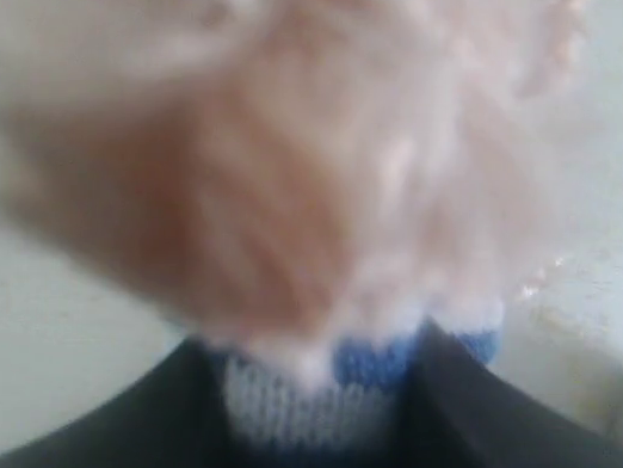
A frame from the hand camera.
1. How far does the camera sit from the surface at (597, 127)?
347 millimeters.
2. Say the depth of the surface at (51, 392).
207 millimeters.
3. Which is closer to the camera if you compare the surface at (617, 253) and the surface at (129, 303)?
The surface at (129, 303).
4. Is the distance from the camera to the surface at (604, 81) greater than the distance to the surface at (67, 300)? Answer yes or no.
Yes.
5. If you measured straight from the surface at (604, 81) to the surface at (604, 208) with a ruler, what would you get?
82 millimeters.
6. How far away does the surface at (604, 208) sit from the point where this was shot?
336 millimeters.
